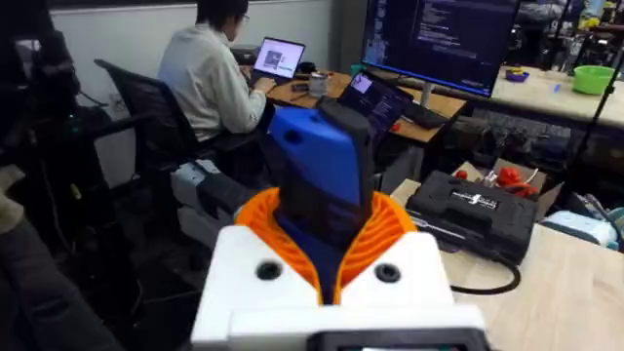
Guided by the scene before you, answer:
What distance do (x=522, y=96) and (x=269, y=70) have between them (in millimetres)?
1401

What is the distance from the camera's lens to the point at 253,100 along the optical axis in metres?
1.61

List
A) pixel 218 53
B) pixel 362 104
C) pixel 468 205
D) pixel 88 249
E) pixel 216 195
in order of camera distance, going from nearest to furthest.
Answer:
pixel 216 195 < pixel 468 205 < pixel 362 104 < pixel 218 53 < pixel 88 249

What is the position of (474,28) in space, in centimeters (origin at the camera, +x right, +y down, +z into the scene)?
(57.9, -52.0, 130.5)

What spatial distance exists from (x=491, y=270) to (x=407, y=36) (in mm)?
1142

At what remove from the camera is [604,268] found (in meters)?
0.66

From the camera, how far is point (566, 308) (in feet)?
1.89

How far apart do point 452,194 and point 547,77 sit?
2.03 meters

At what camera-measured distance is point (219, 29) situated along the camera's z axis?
1541 millimetres

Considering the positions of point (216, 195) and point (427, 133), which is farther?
point (427, 133)

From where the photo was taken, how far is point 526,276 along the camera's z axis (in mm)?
630

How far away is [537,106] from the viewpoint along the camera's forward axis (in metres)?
1.79

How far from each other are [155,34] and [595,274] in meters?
2.37

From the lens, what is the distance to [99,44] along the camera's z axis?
195.0 cm

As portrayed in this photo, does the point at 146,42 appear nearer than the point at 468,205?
No

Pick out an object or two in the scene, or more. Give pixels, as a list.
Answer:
- screwdriver (322, 170)

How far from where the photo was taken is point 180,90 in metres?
1.48

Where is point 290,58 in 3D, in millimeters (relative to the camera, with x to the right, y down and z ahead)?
(-148, -640, 2026)
